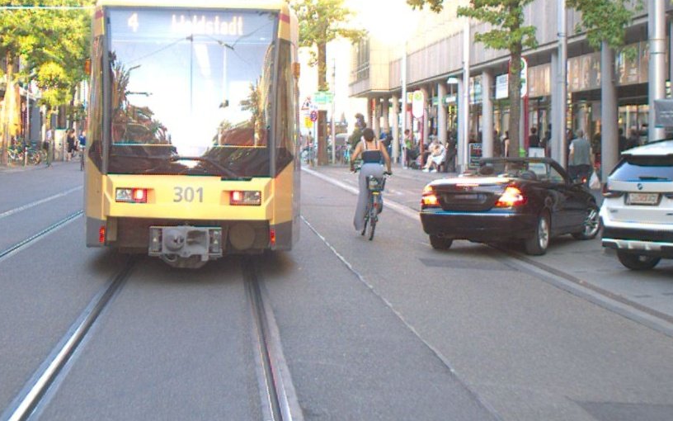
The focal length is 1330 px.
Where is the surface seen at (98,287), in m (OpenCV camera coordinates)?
(-2.42, 0.75, 13.48)

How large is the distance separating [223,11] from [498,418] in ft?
25.0

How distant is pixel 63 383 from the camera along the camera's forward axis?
27.1 ft

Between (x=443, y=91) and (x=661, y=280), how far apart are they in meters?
43.3

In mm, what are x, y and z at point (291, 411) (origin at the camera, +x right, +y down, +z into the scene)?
(-254, 1066, 7518)

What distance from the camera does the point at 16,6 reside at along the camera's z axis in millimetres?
57813

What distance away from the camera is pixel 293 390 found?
320 inches

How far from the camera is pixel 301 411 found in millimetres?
7532

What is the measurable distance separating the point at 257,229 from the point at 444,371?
19.3 ft

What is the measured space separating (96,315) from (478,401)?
4404mm

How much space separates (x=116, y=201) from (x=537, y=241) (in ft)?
25.3

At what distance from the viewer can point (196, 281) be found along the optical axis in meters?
13.9

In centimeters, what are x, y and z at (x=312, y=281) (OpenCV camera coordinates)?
(-27, 72, 1434)

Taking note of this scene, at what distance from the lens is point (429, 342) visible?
10.4 metres

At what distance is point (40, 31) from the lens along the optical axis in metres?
55.9

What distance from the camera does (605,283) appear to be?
52.3 feet

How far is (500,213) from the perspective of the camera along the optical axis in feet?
62.3

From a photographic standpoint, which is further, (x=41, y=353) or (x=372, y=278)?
(x=372, y=278)

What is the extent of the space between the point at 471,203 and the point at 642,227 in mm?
3324
